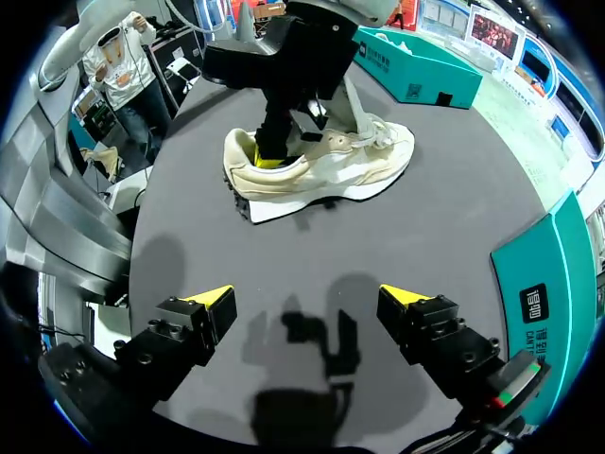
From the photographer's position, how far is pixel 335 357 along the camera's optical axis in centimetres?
19.0

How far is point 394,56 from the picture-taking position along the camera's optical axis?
1.100 ft

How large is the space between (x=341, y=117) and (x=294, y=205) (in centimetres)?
13.1

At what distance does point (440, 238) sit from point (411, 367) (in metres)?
0.183

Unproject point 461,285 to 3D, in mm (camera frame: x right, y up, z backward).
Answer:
(220, -96, -209)

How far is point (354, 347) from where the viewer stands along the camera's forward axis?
19.3 cm

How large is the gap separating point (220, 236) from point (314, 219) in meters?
0.137

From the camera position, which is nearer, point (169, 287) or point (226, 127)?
point (169, 287)

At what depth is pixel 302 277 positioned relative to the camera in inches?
9.39

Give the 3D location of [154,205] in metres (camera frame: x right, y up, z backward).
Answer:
(-0.297, 0.023, -0.309)

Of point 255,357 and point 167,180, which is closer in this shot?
point 255,357

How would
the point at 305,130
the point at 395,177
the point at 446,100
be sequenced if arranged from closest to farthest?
the point at 305,130, the point at 395,177, the point at 446,100

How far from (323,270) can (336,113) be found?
192 mm

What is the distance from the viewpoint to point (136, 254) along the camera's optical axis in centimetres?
26.2

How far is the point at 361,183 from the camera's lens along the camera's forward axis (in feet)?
0.857

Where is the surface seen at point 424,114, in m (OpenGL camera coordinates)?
(0.290, 0.251, -0.383)

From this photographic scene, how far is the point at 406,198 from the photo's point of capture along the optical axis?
28.0cm

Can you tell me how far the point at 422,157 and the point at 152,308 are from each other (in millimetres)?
529

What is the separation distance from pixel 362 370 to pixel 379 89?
0.604m

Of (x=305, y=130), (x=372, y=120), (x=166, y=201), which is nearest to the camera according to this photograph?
(x=305, y=130)

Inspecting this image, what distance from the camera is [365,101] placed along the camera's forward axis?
407 millimetres

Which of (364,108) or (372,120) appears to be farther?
(364,108)

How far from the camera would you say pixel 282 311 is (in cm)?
22.0
